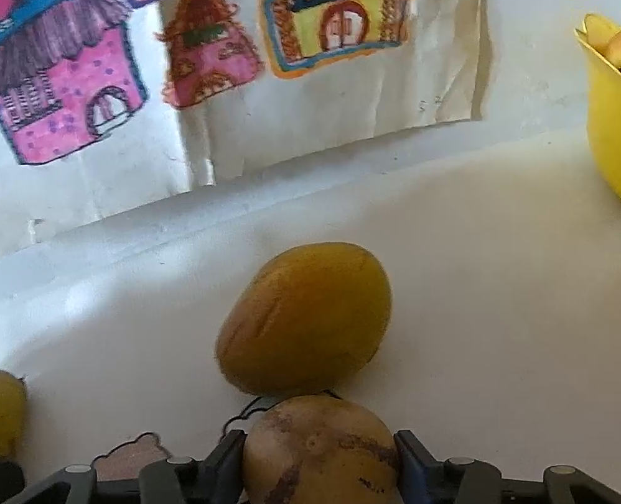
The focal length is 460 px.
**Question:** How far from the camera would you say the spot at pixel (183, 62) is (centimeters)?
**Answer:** 20.2

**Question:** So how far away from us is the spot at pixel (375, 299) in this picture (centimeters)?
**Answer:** 16.9

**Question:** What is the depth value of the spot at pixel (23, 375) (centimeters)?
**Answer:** 20.1

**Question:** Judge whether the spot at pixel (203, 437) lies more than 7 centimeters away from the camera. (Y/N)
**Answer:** Y.

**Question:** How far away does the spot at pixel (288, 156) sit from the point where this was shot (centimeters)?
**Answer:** 25.7

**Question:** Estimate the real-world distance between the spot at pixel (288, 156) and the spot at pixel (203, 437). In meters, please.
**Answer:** 0.155

